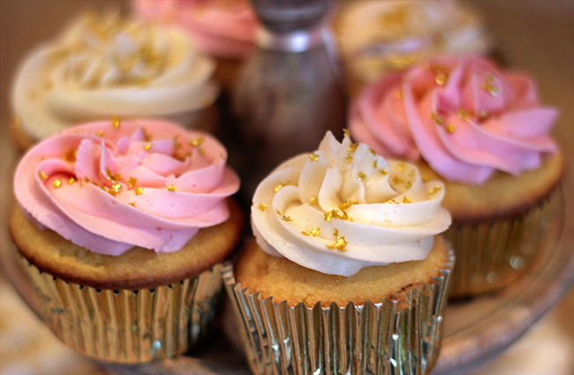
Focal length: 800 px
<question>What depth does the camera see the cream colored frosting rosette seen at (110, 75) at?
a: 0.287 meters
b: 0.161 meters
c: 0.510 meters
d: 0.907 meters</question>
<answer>a: 0.287 meters</answer>
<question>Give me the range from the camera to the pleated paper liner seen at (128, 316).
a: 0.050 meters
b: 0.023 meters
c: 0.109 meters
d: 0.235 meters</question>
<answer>d: 0.235 meters</answer>
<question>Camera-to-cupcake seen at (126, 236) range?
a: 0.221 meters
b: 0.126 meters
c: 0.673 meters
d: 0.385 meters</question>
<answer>a: 0.221 meters</answer>
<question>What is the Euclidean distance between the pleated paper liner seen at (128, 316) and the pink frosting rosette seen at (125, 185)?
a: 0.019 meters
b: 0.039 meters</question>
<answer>b: 0.039 meters</answer>
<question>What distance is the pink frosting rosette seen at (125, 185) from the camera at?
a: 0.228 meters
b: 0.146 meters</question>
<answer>a: 0.228 meters</answer>
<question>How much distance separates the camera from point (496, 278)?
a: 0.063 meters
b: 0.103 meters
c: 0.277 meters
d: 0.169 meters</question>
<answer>c: 0.277 meters</answer>
